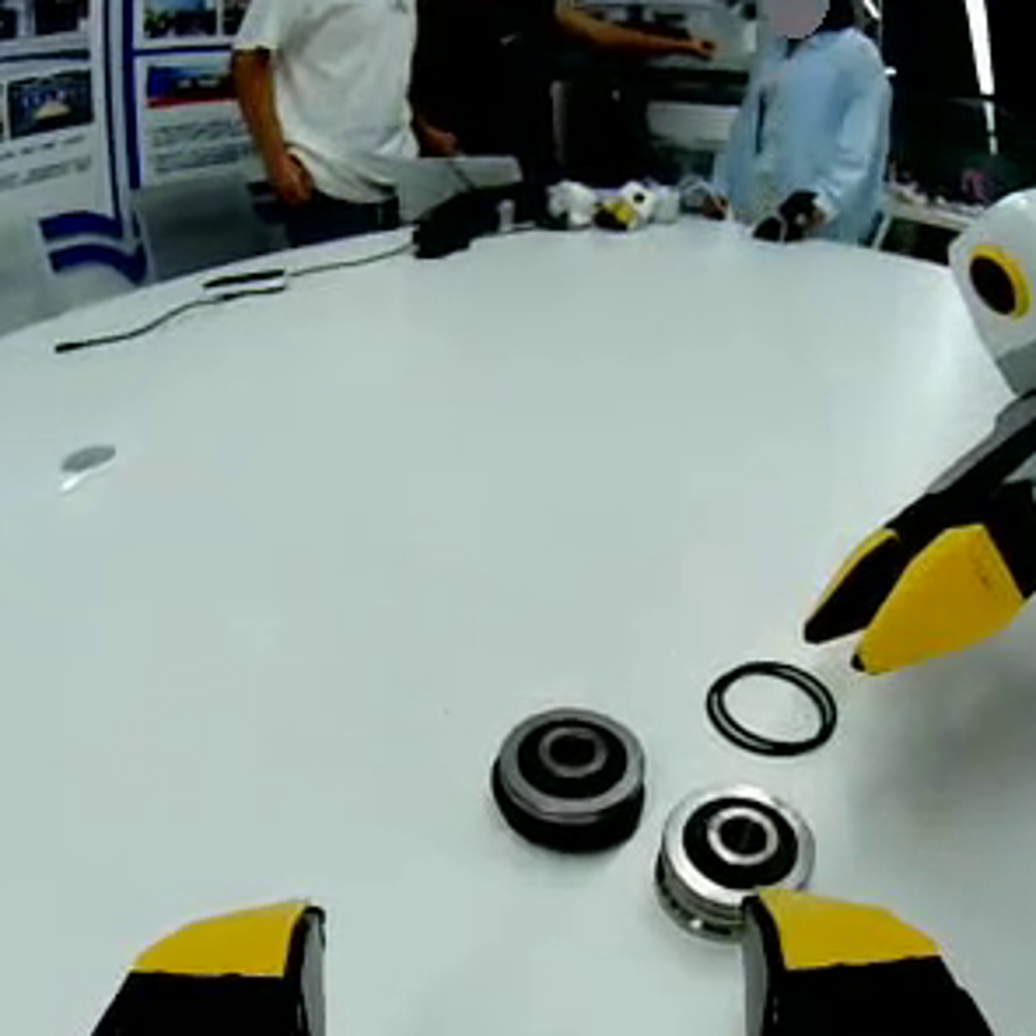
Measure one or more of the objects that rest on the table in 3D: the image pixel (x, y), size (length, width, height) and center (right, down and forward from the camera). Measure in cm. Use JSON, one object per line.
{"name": "black metal bearing", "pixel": [565, 778], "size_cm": [4.2, 3.9, 2.1], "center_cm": [1.4, 7.7, 20.5]}

